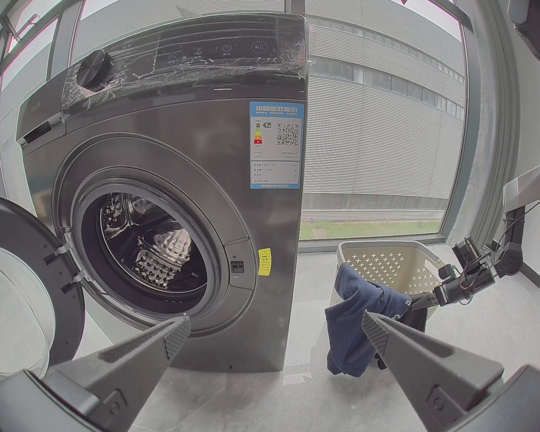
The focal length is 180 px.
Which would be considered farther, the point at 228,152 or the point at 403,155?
the point at 403,155

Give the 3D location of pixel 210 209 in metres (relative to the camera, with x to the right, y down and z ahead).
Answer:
(-0.085, -0.010, 0.257)

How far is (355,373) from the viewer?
0.384 m

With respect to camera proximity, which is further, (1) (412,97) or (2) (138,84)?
(1) (412,97)

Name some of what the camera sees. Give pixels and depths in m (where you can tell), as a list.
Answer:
- washing machine (217, 139): 0.214 m
- navy garment (354, 322): 0.368 m
- drum (146, 248)
- basket (392, 262): 0.621 m

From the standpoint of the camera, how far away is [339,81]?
0.840m

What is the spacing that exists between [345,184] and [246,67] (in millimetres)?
1024

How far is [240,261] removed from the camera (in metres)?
0.293

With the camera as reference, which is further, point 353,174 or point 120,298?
point 353,174

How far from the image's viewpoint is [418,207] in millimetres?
1193

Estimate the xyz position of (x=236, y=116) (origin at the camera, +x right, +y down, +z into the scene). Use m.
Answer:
(-0.040, -0.120, 0.204)

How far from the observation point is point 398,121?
3.064 feet

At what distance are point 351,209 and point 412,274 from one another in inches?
24.39

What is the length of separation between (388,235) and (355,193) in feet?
1.571

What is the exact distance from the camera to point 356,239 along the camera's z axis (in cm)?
122.0

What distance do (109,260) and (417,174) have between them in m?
1.678

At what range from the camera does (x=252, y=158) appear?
22.6 centimetres

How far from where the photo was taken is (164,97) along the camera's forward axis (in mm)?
186
